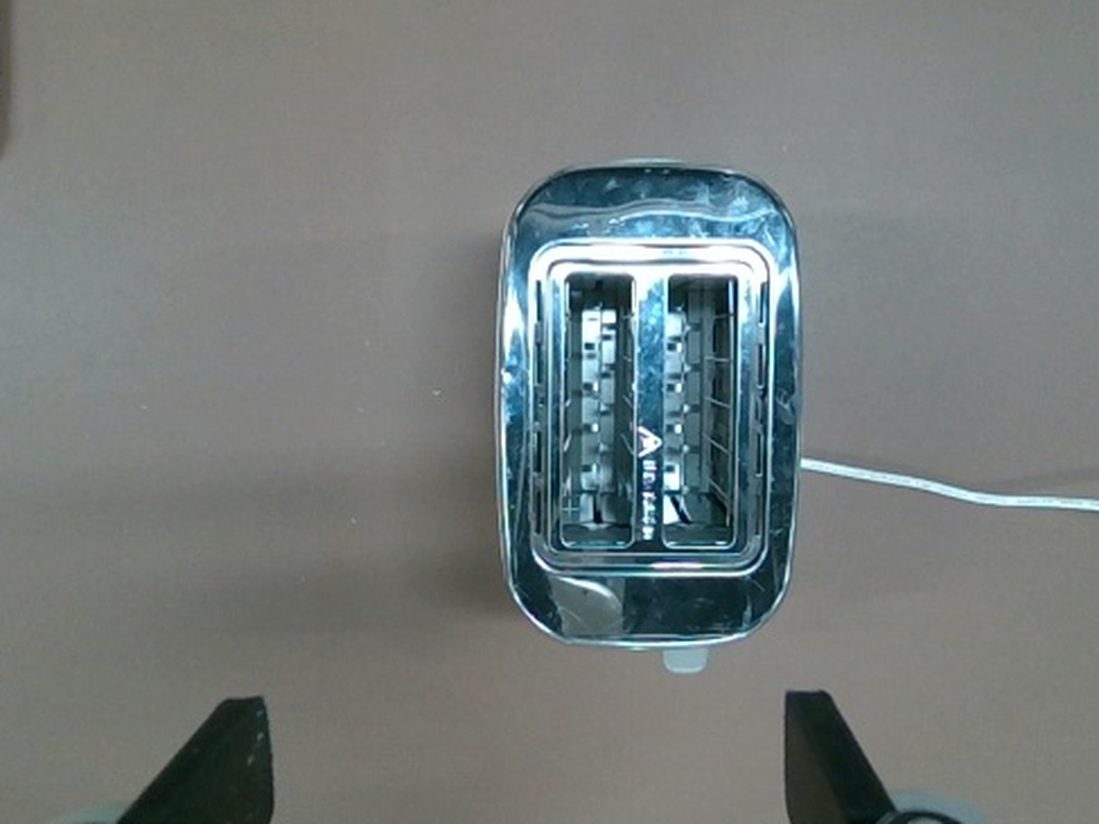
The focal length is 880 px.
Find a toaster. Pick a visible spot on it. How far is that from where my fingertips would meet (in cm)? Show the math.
Where the fingertips would meet: at (528, 709), depth ≈ 16.4 cm
Toaster: at (648, 414), depth ≈ 44.2 cm
Forward = object depth - fingertip depth = 44.2 - 16.4 = 27.8 cm
Right of the fingertips ≈ 4.3 cm
Down from the fingertips ≈ -4.8 cm
Total distance = sqrt(forward^2 + right^2 + down^2) = sqrt(27.8^2 + 4.3^2 + (-4.8)^2) = 28.5 cm
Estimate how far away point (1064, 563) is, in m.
0.633
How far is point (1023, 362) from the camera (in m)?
0.624
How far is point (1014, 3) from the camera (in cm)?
60.7
